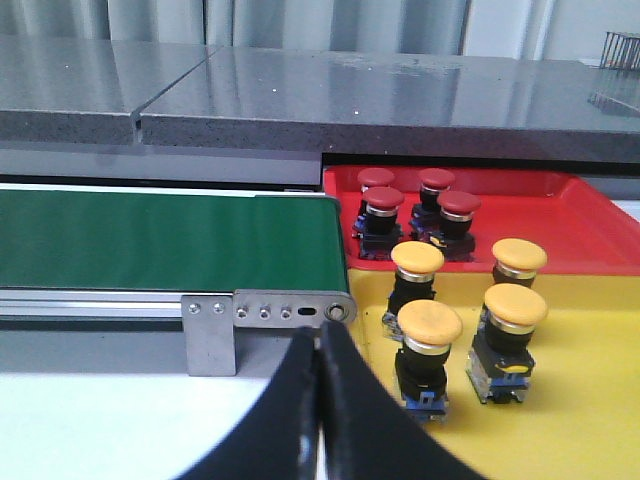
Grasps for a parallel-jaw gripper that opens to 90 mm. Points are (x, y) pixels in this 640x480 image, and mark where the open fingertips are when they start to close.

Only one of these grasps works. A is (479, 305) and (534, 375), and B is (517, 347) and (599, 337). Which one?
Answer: A

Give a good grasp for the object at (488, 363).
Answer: [[465, 338], [550, 338]]

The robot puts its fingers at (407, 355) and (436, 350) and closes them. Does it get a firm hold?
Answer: No

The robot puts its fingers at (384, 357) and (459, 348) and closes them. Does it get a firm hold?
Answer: Yes

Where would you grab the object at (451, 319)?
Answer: [[376, 346], [473, 368]]

